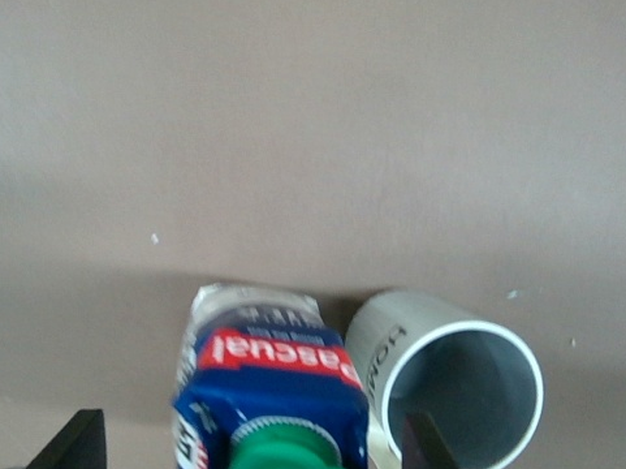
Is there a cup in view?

Yes, there is a pale cup in view.

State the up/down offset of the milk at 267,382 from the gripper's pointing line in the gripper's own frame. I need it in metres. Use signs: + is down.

-0.017

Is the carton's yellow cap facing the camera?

The cap faces the camera, but it is green, not yellow.

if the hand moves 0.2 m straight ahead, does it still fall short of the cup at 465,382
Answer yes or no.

No

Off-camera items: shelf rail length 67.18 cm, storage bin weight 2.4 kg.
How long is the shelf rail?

67.18 cm

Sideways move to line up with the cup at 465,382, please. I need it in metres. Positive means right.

0.113

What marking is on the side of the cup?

Dark printed lettering

